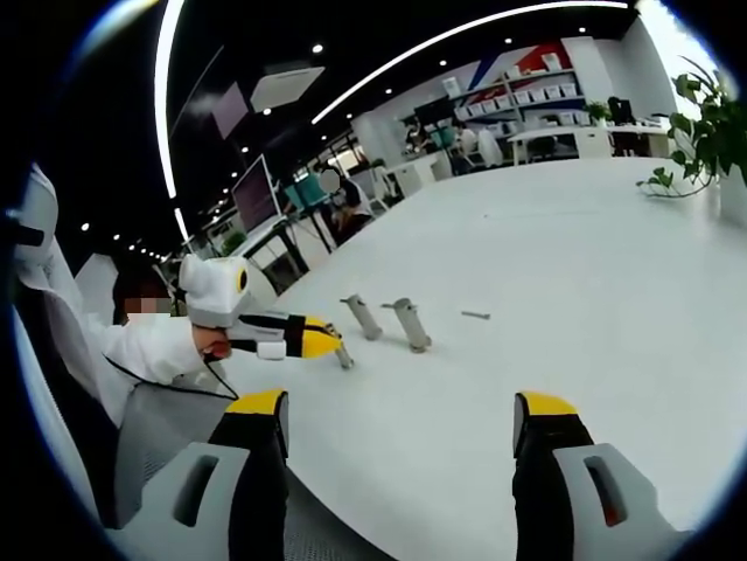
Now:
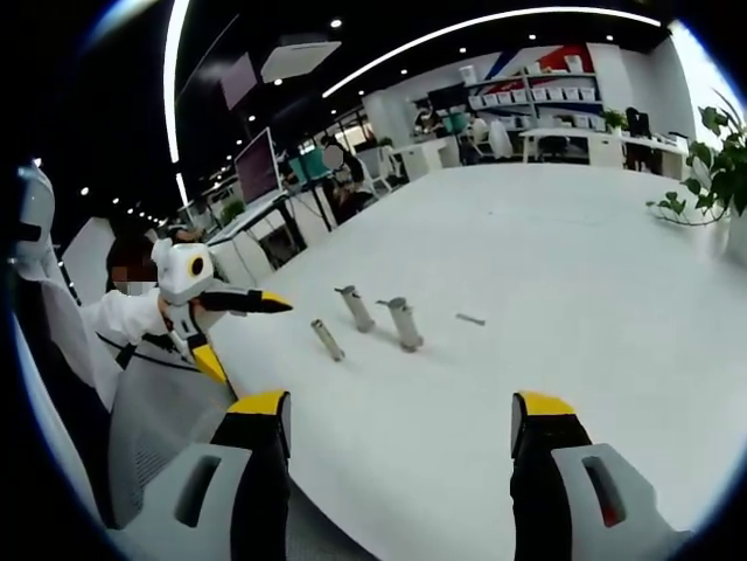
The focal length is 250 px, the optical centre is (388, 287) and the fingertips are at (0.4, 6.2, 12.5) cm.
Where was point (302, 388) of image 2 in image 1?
[312, 398]
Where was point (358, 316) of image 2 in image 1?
[366, 324]
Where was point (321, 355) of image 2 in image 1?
[330, 365]
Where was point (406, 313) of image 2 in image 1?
[412, 312]
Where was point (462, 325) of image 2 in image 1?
[467, 321]
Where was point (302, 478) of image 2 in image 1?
[313, 485]
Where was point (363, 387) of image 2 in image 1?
[374, 391]
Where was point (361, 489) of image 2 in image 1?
[374, 491]
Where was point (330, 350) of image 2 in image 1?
[339, 358]
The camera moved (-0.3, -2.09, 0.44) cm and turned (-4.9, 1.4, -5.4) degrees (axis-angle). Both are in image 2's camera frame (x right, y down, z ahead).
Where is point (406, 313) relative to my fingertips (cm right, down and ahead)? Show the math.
In image 1: (412, 312)
Lens distortion: small
Corrected for the turn = (412, 312) rotated by (4.9, -1.4, 5.4) degrees = (404, 292)
Shift in y = 292 − 313 = -21 px
Pixels from centre = 292 − 287 = 5 px
Depth = (focal length × move down − pixels from centre × move ahead) ÷ shift = (250 × (-2.09) − 5 × 0.44) ÷ (-21) = (-522.5 − 2.2) ÷ (-21) = -524.7 ÷ (-21) = 25.0 cm
Right of the camera = (x − centre x) × depth ÷ focal length = (406 − 388) × 25.0 ÷ 250 = 1.8 cm
Down from the camera = (y − centre y) × depth ÷ focal length = (313 − 287) × 25.0 ÷ 250 = 2.6 cm
Offset = (right, down, depth) − fingertips = (1.8, 2.6, 25.0) − (0.4, 6.2, 12.5) = (1.4, -3.6, 12.5) cm
Between the fingers? no
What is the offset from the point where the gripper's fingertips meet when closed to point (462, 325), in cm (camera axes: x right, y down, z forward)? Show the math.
In image 1: (467, 321)
Lens distortion: small
Corrected for the turn = (467, 321) rotated by (4.9, -1.4, 5.4) degrees = (457, 306)
Shift in y = 306 − 325 = -19 px
Pixels from centre = 306 − 287 = 19 px
Depth = (focal length × move down − pixels from centre × move ahead) ÷ shift = (250 × (-2.09) − 19 × 0.44) ÷ (-19) = (-522.5 − 8.36) ÷ (-19) = -530.86 ÷ (-19) = 27.9 cm
Right of the camera ≈ 8.5 cm
Down from the camera ≈ 4.5 cm
Offset = (right, down, depth) − fingertips = (8.5, 4.5, 27.9) − (0.4, 6.2, 12.5) = (8.1, -1.7, 15.4) cm
Between the fingers? no
